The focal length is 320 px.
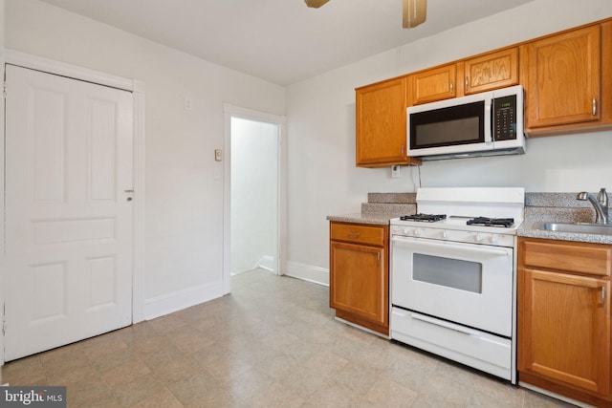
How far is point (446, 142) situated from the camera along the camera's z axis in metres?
2.40

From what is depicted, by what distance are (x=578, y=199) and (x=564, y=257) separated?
1.78ft

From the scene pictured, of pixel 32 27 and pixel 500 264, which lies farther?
pixel 32 27

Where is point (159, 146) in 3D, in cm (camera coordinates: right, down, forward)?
(-132, -52, 287)

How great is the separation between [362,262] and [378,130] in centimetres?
115

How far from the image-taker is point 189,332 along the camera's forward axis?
2.56 meters

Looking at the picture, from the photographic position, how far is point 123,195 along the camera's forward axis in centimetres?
265

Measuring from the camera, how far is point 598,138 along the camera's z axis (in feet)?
6.94

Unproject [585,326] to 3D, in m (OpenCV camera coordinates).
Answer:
(1.46, 0.64, 1.67)

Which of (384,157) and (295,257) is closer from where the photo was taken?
(384,157)

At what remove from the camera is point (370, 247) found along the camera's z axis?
2457 millimetres

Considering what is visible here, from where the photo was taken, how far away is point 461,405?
175cm

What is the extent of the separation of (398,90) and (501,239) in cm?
144

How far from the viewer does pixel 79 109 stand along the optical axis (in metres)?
2.42

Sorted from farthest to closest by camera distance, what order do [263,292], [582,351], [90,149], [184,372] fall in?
[263,292] → [90,149] → [184,372] → [582,351]

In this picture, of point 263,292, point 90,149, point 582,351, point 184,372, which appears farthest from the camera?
point 263,292

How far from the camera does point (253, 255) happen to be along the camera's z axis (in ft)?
14.8

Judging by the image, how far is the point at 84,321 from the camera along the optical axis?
8.09 ft

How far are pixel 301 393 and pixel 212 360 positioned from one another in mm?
688

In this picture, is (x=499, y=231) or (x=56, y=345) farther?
(x=56, y=345)

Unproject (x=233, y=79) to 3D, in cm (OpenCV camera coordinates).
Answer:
(-79, -136, 348)

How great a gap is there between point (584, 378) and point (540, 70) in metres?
1.82

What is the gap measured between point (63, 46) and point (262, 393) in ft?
9.18
